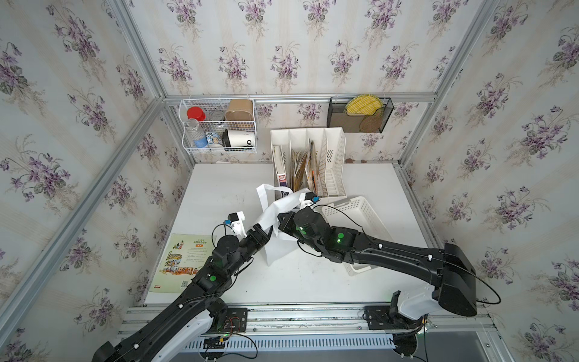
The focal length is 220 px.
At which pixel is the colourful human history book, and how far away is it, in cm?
(311, 160), 92.3 cm
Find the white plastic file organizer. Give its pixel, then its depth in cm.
(314, 158), 90.2 cm
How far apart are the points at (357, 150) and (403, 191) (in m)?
0.32
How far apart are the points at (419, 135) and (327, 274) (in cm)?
82.4
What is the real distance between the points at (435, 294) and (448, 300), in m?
0.04
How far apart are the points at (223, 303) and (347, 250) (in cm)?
44.0
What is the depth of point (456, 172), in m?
0.91
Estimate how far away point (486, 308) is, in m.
0.77
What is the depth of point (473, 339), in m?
0.72
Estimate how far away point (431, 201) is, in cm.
106.0
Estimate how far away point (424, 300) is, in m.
0.53
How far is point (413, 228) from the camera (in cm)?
97.9
